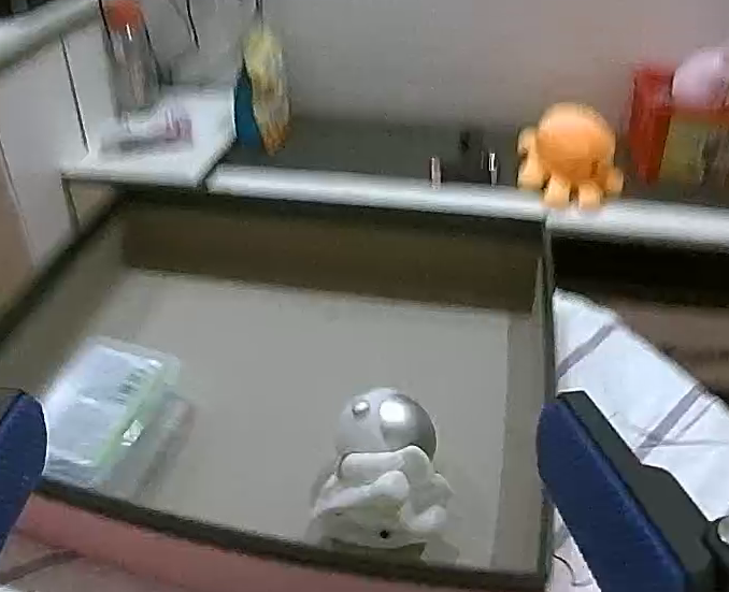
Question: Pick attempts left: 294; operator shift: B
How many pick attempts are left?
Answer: There are 294 pick attempts left.

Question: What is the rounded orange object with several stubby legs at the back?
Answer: It is a soft toy that looks like an octopus.

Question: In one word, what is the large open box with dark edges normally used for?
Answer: Storage

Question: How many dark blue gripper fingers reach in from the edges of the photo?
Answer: Two fingers

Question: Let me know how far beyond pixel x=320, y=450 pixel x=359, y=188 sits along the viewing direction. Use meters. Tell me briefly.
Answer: by 0.819 metres

